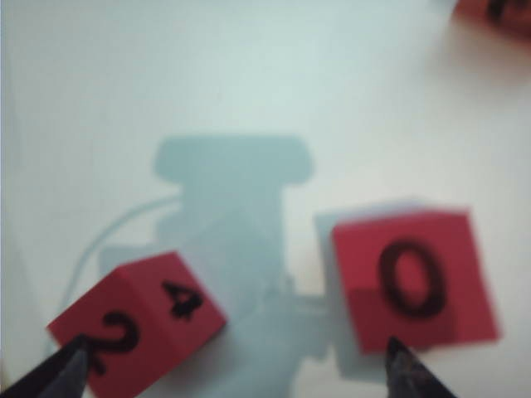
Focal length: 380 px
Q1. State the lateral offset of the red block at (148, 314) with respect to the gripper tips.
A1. 4.5 centimetres left

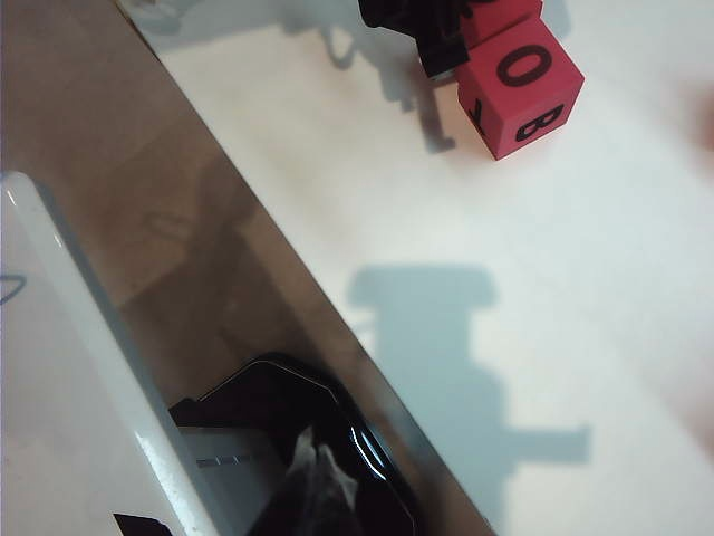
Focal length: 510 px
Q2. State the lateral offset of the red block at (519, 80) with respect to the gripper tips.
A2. 9.2 centimetres right

